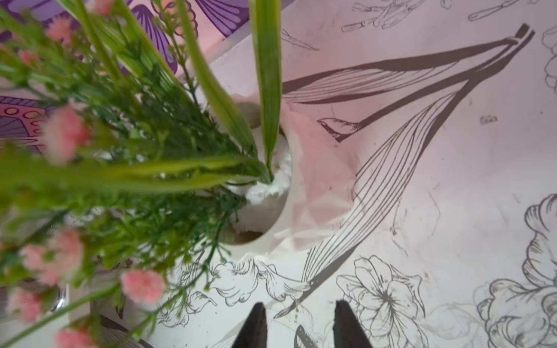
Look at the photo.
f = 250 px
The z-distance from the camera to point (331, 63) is 203 millimetres.
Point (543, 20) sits 135 millimetres from the camera.
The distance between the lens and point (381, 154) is 174 millimetres.
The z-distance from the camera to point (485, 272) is 137 millimetres.
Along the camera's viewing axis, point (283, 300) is 202 millimetres out.
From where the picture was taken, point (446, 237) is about 149 millimetres away.
